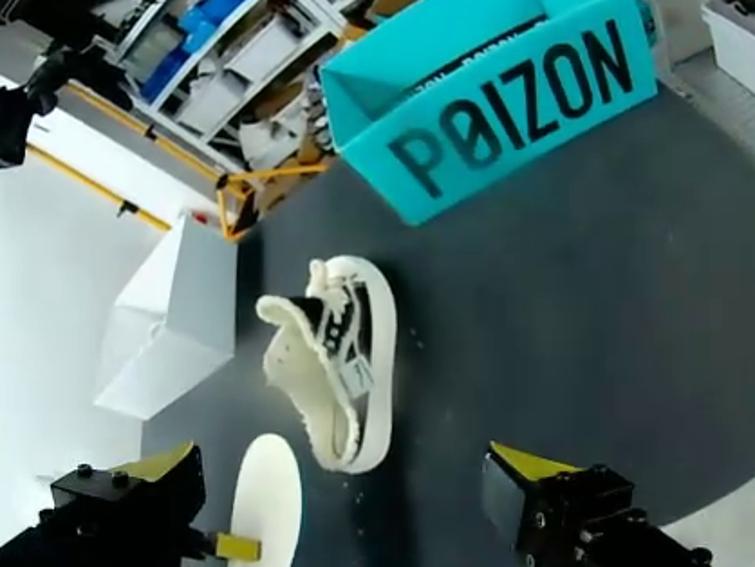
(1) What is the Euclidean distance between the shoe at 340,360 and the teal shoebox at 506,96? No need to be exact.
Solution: Around 32 centimeters, point to point.
